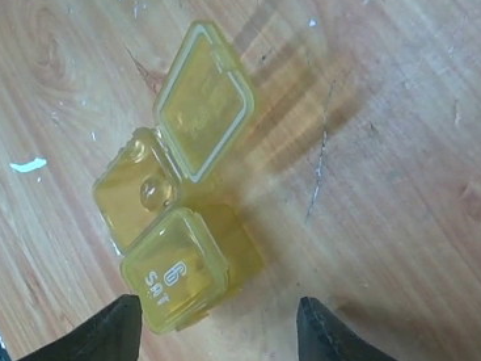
What depth does the camera see the translucent yellow case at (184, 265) at?
Answer: About 0.152 m.
Should the jaws be shifted right to match up with the translucent yellow case?
Answer: No
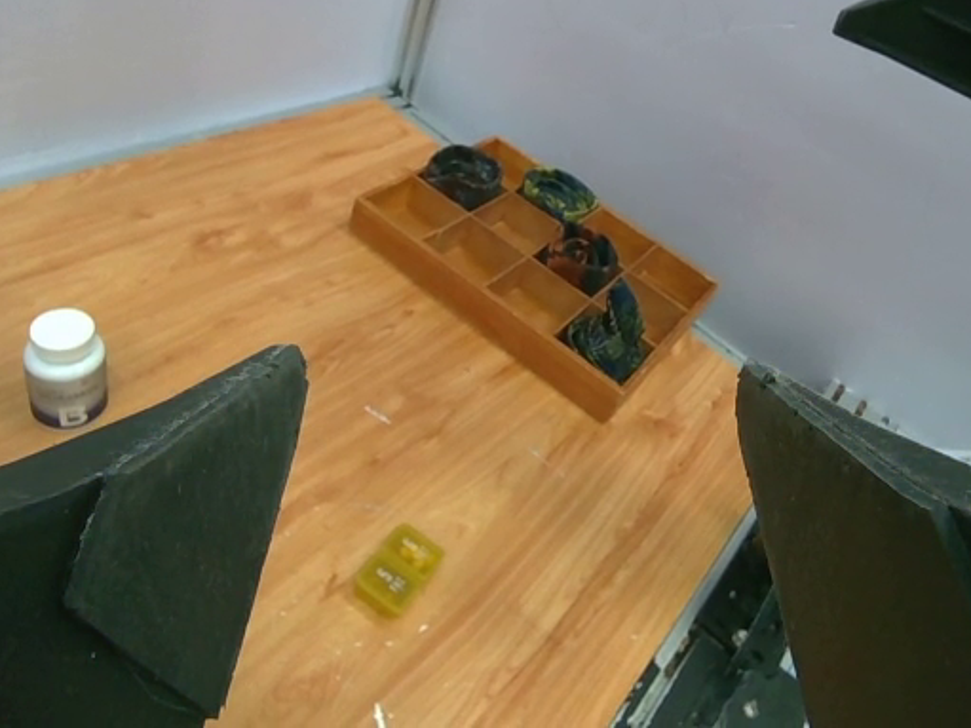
What depth does the camera see the translucent yellow case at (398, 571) at?
Answer: About 0.523 m.
Should the jaws be shifted right to match up with the translucent yellow case?
Answer: No
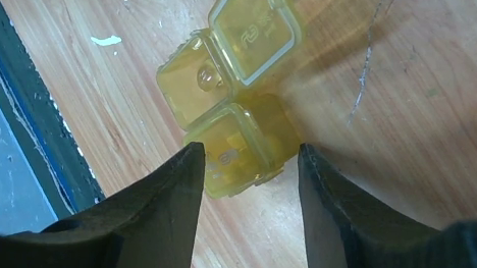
What depth does the camera see the translucent yellow case at (211, 79) at?
Answer: About 0.145 m.
Should the jaws be shifted right to match up with the translucent yellow case at (211, 79)?
Answer: No
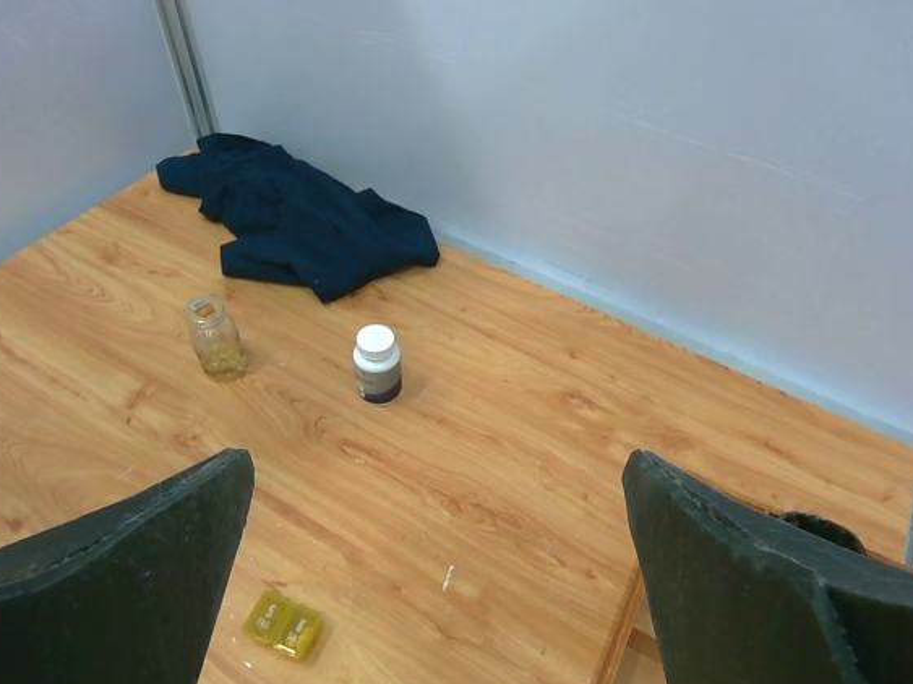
What depth does the camera see the translucent yellow case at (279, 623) at?
Answer: About 0.532 m.
Should the jaws be shifted right to match up with the translucent yellow case?
Answer: No
